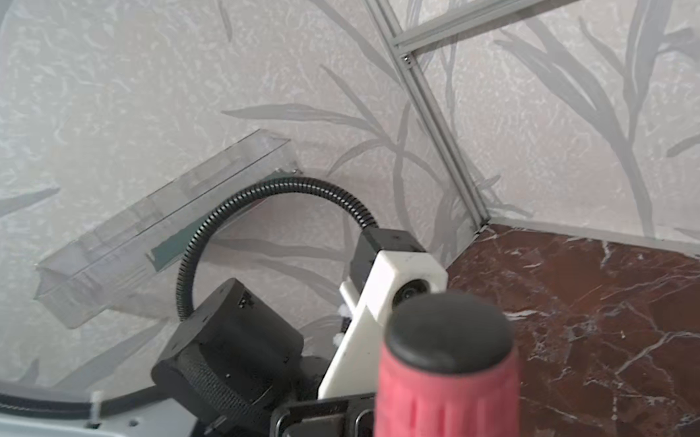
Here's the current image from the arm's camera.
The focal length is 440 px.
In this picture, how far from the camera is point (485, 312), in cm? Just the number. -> 6.3
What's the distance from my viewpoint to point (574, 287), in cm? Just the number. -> 63.0
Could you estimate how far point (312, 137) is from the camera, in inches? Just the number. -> 32.9
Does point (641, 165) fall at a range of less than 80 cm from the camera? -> yes
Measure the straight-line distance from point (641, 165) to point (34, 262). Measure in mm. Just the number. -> 858
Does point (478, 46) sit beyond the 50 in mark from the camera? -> no
